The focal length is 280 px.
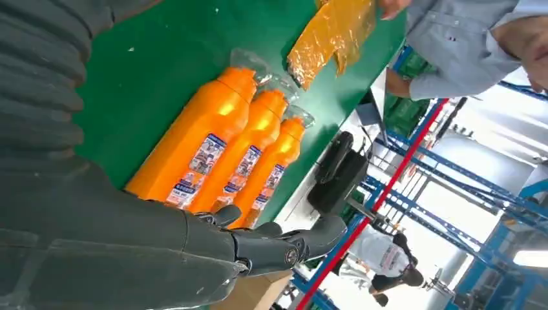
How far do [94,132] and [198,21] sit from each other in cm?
16.5

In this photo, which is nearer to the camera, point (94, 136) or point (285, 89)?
point (94, 136)

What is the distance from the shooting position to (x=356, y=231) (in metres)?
2.102

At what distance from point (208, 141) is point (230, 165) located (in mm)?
74

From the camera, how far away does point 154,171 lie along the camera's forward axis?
0.328 m

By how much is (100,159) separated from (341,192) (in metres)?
0.789

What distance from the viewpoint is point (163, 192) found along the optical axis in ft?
1.084

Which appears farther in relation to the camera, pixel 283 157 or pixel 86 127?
pixel 283 157

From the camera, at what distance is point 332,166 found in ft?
2.800

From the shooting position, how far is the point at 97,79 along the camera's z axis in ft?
0.873

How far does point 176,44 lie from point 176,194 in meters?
0.174

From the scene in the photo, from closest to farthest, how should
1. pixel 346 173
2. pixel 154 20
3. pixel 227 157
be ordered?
pixel 154 20
pixel 227 157
pixel 346 173

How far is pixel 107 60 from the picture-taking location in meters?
0.263

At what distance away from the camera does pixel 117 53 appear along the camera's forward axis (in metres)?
0.267

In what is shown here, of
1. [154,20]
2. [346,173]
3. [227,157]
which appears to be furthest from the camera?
[346,173]

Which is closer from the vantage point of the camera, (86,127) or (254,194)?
(86,127)

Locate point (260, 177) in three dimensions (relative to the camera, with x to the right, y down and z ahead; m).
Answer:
(-0.027, 0.037, 0.519)

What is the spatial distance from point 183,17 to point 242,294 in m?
0.716

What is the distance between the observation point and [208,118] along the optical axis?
1.110 ft

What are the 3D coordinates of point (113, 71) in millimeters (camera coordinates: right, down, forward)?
(-159, -85, 273)

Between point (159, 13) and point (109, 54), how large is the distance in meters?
0.064

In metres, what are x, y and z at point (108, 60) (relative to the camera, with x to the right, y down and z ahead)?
(-0.158, -0.093, 0.264)

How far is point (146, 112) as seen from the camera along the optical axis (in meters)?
0.325
